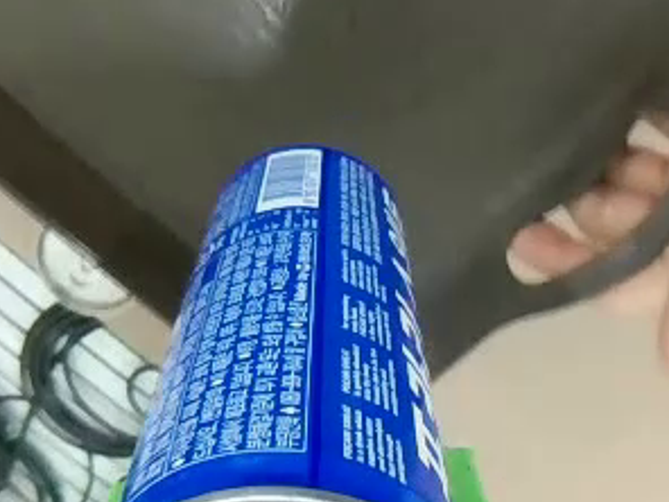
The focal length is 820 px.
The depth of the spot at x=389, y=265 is 163mm.
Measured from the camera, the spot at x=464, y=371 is 531mm away.
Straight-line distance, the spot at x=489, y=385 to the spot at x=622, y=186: 272mm.
